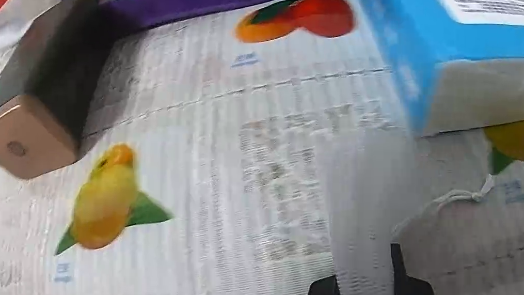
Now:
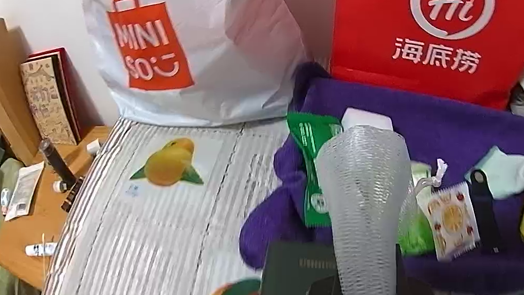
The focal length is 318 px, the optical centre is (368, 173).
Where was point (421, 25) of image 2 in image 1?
out of view
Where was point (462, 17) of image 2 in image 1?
out of view
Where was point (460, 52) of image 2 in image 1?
out of view
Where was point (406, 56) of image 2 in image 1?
out of view
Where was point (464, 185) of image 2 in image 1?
out of view
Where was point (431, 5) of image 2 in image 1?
out of view
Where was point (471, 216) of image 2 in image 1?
out of view
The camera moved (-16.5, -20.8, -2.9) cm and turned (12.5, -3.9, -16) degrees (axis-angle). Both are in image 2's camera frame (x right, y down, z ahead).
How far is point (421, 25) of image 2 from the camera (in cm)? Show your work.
Match in image 1: out of view, so can't triangulate
Estimated depth ~ 29.1 cm
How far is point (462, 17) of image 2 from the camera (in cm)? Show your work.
Match in image 1: out of view, so can't triangulate
Estimated depth ~ 28.1 cm
